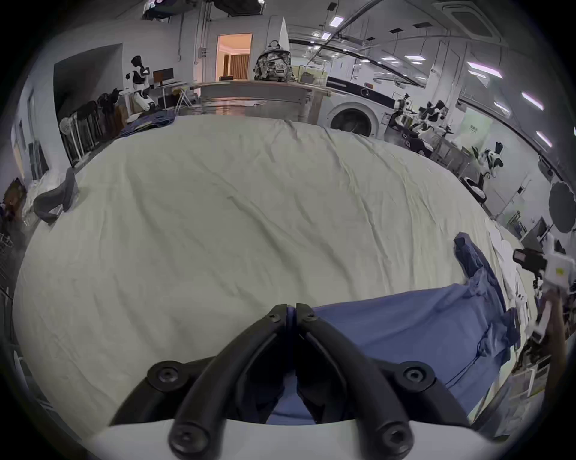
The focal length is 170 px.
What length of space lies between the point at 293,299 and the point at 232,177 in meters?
0.253

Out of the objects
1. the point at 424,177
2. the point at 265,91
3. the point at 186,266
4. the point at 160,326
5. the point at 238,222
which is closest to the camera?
the point at 160,326

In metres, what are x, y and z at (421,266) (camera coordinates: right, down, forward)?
(0.246, 0.068, 0.249)

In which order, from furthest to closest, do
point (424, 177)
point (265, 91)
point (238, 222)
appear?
point (265, 91)
point (424, 177)
point (238, 222)

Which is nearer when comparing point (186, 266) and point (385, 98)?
point (186, 266)

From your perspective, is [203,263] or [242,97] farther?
[242,97]

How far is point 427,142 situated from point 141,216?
4.996 metres

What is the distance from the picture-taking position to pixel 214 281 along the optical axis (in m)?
0.187

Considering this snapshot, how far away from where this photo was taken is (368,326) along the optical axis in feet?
0.484

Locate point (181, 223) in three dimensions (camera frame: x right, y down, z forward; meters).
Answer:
(-0.163, -0.010, 0.227)

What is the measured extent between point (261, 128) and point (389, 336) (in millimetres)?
657

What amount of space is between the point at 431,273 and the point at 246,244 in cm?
33.2

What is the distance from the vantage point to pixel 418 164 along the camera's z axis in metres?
0.606

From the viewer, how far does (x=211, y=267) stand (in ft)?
0.645

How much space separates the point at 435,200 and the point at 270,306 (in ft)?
1.905

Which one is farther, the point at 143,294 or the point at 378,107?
the point at 378,107

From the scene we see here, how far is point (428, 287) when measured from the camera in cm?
22.3

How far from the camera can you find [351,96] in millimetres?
936

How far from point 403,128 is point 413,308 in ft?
22.143

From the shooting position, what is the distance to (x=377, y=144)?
2.122 ft

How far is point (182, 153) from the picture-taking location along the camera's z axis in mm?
355

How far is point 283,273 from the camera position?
0.210 metres

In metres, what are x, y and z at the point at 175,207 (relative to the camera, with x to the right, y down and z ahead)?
(-0.187, -0.037, 0.244)
